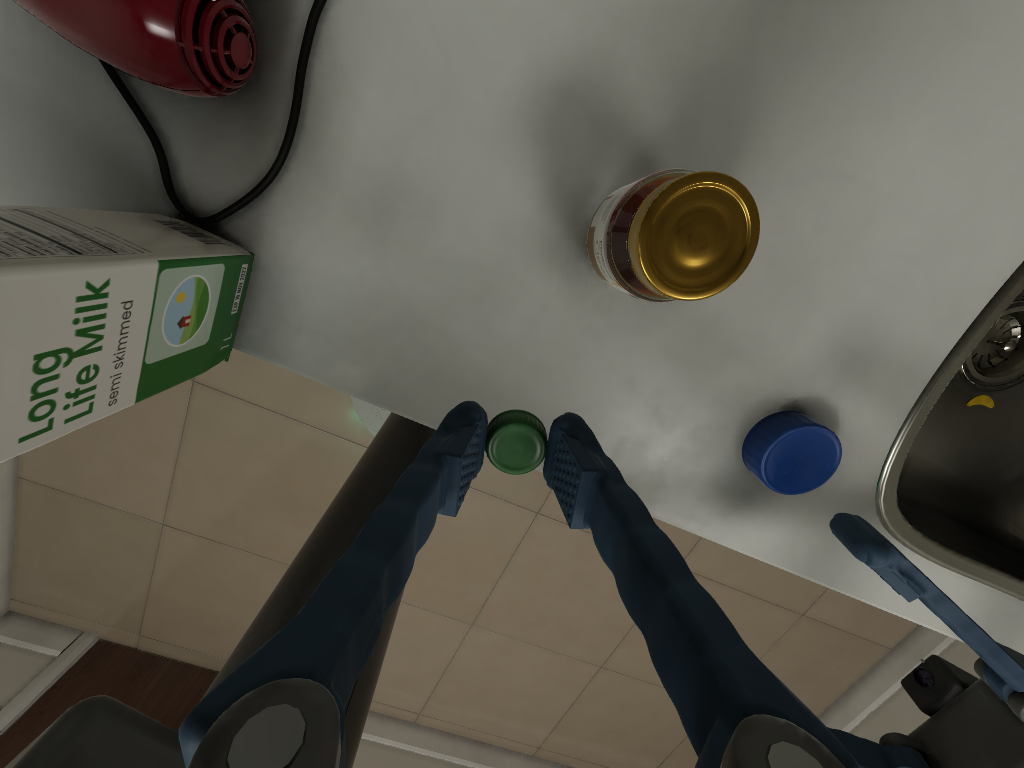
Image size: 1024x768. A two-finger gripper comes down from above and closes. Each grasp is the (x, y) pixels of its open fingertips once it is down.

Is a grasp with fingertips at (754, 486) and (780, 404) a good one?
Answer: Yes

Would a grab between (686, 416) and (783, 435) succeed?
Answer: No

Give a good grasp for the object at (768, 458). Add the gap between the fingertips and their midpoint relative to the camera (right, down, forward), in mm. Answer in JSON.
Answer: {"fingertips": [[745, 483], [824, 409]], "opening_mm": 85, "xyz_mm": [225, 53, 333]}

